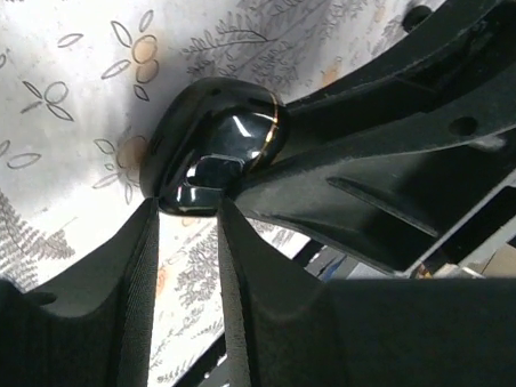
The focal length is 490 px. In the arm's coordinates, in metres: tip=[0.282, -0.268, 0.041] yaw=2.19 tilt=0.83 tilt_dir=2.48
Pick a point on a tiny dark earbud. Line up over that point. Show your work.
Tiny dark earbud: at (220, 134)
Spot straight below the gripper: (155, 179)
Offset right in the image ≈ 0.018 m
Offset up in the image ≈ 0.014 m
Image right, in the arm's axes = (cos(yaw), sin(yaw)) = (cos(2.19), sin(2.19)) = (-0.580, 0.814)
Image up, in the arm's axes = (-sin(yaw), cos(yaw)) = (-0.814, -0.580)
Move = offset right × image right + offset up × image up = 0.018 × (-0.580, 0.814) + 0.014 × (-0.814, -0.580) = (-0.022, 0.007) m
Goal = tip + move = (0.282, -0.268) + (-0.022, 0.007) = (0.260, -0.261) m
Distance to move = √((-0.022)² + 0.007²) = 0.023 m
Lined up already (within 0.02 m)? 0.023 ≥ 0.02, so no
